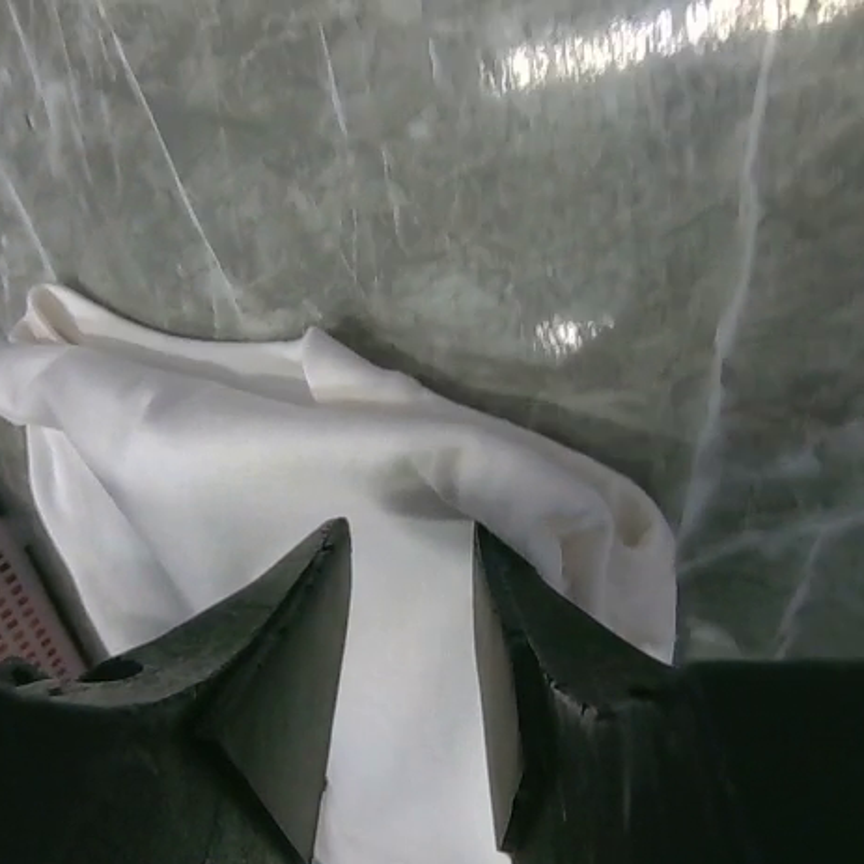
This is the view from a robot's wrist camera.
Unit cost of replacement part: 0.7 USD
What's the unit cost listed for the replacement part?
The replacement part is listed at 0.7 USD per unit.
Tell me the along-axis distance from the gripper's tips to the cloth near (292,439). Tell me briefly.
Looks like 0.023 meters.
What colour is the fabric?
White
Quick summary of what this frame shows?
A gripper's two dark jaws are over a crumpled white cloth on a grey-green marbled surface, with part of a perforated reddish object at the left edge.
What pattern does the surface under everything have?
Marbled, with pale veins
